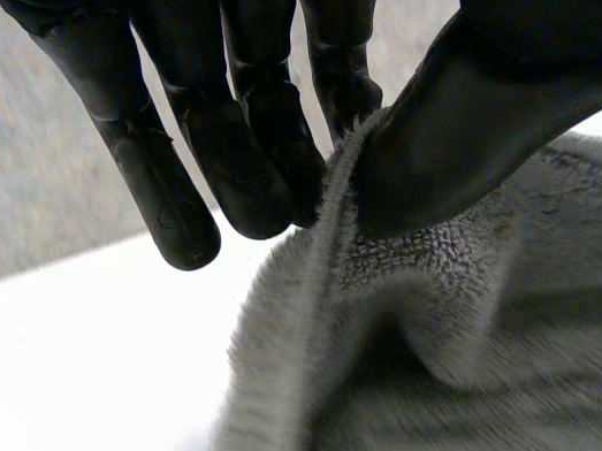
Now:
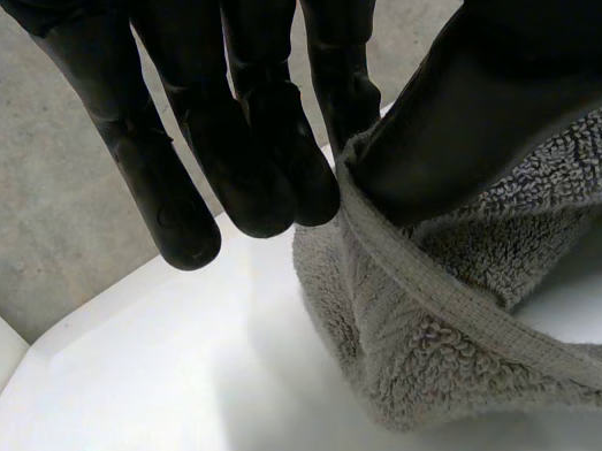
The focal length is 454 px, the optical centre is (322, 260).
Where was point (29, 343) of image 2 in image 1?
out of view
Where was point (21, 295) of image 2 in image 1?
out of view
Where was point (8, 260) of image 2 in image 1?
out of view
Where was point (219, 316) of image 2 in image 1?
[6, 396]
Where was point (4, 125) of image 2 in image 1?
out of view
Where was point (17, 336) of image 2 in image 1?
out of view
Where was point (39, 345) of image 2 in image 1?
out of view
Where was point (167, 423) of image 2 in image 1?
out of view
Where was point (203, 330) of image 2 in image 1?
out of view
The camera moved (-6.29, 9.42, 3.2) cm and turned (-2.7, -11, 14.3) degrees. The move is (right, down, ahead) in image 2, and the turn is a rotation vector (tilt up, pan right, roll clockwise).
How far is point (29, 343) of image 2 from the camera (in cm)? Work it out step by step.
Same point in image 1: out of view, so can't triangulate
Depth ~ 58.9 cm
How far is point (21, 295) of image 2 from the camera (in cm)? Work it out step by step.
Same point in image 1: out of view, so can't triangulate
Depth ~ 57.4 cm
